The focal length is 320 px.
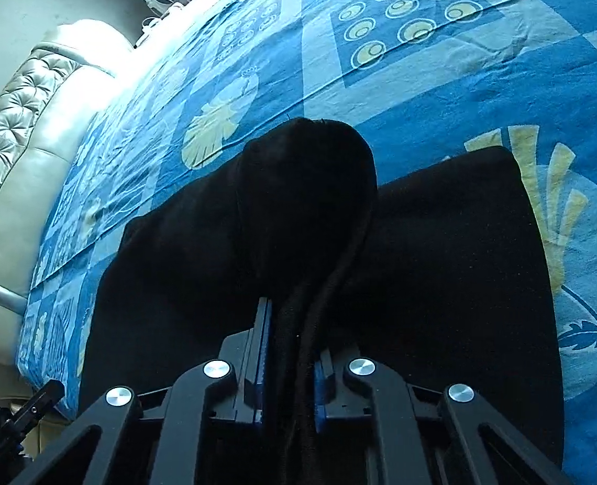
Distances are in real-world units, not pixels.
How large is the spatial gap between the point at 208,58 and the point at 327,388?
57.7 centimetres

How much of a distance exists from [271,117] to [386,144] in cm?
13.2

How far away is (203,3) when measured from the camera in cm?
87.7

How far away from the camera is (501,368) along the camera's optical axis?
9.5 centimetres

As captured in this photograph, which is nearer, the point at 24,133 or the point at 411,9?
the point at 411,9

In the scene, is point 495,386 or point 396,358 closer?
point 495,386

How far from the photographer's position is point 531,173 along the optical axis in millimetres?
126

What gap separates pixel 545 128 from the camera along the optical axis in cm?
12.5

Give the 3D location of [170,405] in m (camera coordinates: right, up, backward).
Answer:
(-0.029, -0.038, -0.063)

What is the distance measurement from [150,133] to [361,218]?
52.7 cm

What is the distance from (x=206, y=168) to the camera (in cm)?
31.4

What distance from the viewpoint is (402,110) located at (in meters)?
0.189

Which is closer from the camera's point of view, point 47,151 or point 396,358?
point 396,358

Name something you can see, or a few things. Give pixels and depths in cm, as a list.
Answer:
- pants (443, 253): 11.6 cm
- bed (495, 75): 15.1 cm

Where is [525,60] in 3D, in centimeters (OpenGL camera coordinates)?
(14.5, 11.2, -14.0)

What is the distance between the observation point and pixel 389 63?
0.212 m

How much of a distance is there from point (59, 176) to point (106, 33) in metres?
1.048

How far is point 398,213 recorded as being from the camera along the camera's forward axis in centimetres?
13.0
